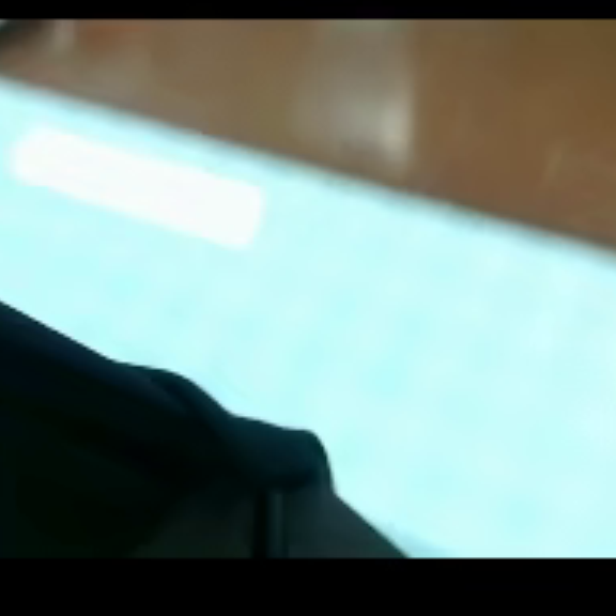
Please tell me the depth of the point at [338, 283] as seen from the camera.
It's roughly 717 millimeters from the lens.
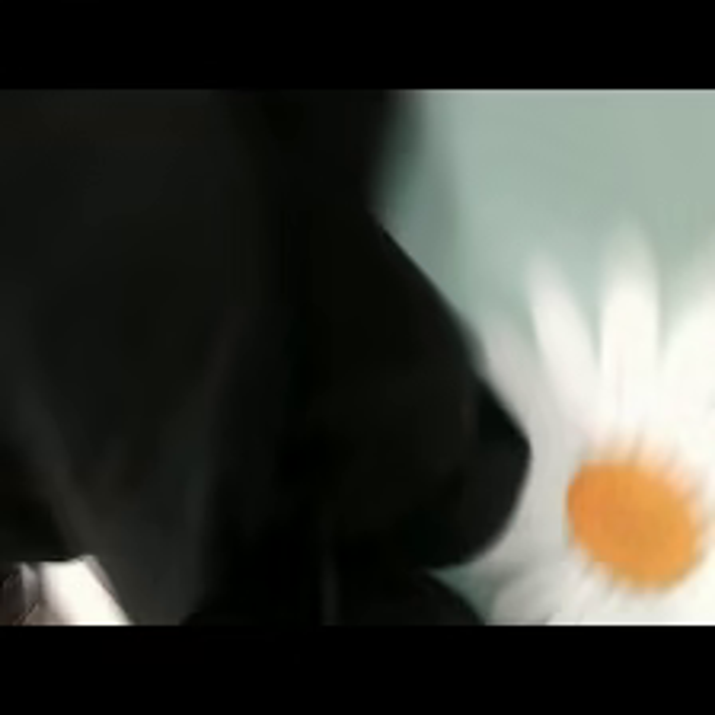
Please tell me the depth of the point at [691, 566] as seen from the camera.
It's roughly 185 millimeters from the lens.
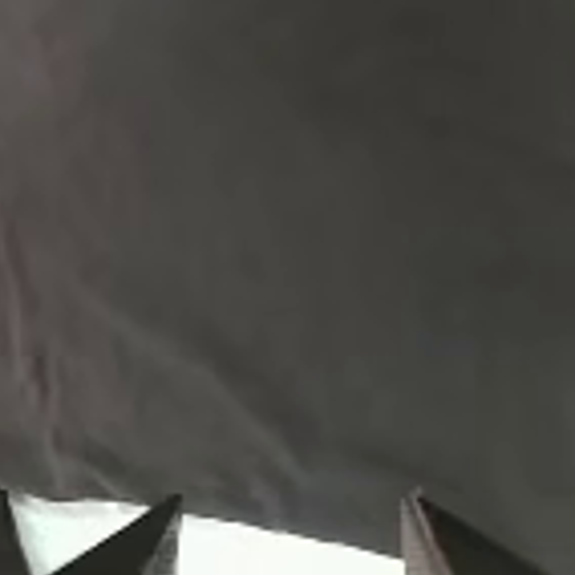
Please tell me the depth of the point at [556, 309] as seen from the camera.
It's roughly 223 millimeters from the lens.
